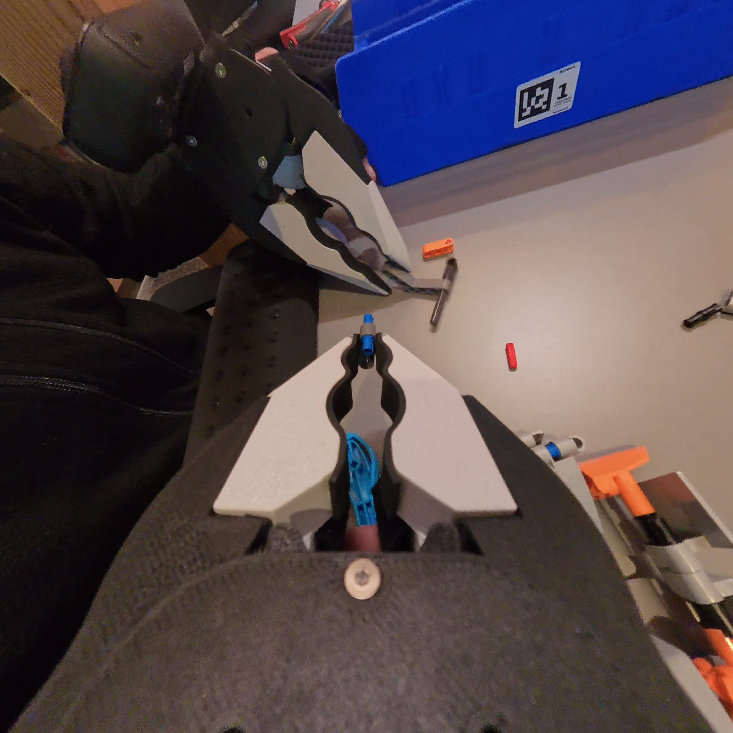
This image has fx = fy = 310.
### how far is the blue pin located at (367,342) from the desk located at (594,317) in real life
14.0 centimeters

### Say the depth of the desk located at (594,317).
18.1 centimeters

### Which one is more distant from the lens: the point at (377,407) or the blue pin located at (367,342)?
the point at (377,407)

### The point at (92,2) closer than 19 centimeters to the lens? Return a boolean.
false

